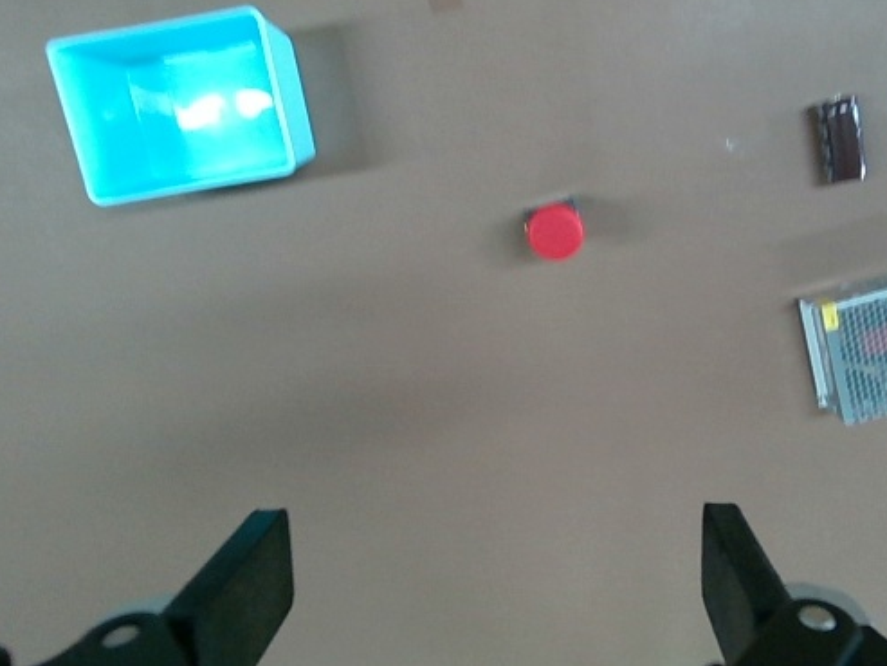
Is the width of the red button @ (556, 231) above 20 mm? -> Yes
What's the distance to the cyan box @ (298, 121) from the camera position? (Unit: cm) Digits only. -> 50.4
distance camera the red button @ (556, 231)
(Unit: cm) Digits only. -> 47.9
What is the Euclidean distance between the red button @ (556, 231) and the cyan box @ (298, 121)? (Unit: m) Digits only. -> 0.204
